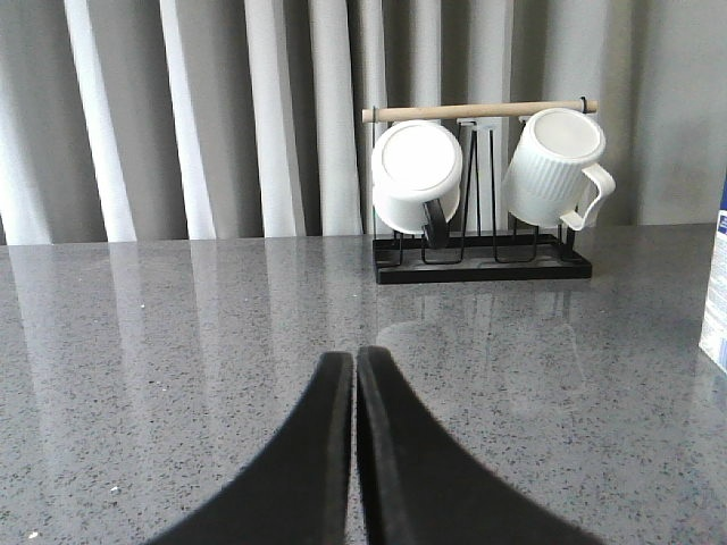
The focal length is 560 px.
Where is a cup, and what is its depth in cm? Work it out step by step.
Position in the image: (561, 144)
Edges: (542, 226), (585, 116)
Size in the image = √((585 − 542)² + (226 − 116)²) = 118 px
Physical size ≈ 11.6 cm
Depth = focal length × physical size ÷ size in the image = 560 × 11.6 ÷ 118 = 55.1 cm
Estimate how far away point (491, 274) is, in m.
0.585
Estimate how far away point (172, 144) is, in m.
0.806
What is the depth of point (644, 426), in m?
0.336
